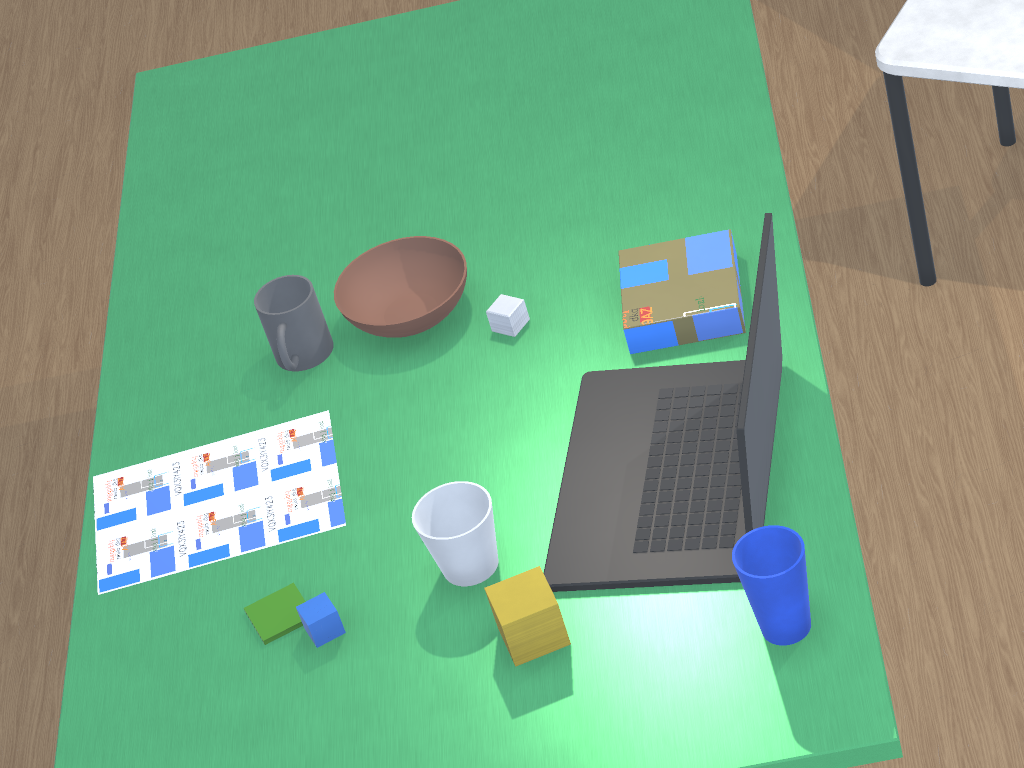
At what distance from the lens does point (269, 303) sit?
330.9cm

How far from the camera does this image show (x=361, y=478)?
3.13 metres

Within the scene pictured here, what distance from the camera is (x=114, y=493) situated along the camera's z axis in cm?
321.1

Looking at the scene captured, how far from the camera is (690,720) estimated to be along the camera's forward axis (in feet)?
8.96

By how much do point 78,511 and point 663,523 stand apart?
5.886 feet

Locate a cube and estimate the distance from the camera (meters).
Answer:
(507,315), 3.234 meters

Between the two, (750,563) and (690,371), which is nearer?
(750,563)

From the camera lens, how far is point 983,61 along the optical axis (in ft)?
13.32

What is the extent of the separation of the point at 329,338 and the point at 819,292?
137.4cm

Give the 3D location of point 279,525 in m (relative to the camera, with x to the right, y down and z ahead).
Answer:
(-0.268, 0.163, 3.098)

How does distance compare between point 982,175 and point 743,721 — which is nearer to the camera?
point 743,721

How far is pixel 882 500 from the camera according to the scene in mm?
4068

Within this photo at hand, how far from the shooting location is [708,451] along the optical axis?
300.4 cm

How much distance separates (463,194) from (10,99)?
7.452 ft

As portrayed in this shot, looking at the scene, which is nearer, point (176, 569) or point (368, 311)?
point (176, 569)

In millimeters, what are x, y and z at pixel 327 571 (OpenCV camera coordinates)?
(-208, 211, 3022)

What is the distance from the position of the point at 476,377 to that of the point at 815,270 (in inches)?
55.96

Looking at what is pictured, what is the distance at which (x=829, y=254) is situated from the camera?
453.5 cm
